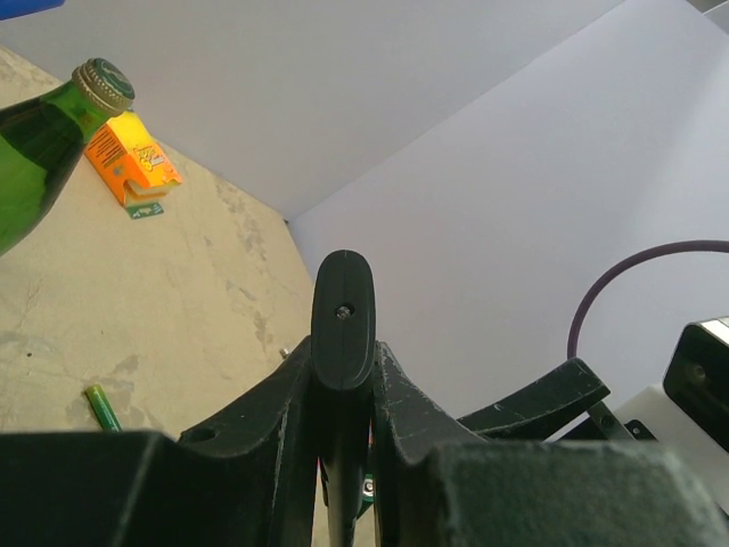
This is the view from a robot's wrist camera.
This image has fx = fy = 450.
Camera-to-spot at column 166, row 166 range (m)? roughly 0.54 metres
Is the spot at column 537, row 115 or is the spot at column 175, row 284 the farther one from the camera? the spot at column 537, row 115
what depth is the spot at column 346, row 318 at
(Unit: m) roughly 0.10 metres
depth from camera for the spot at column 42, row 410
(Unit: m) roughly 0.30 metres
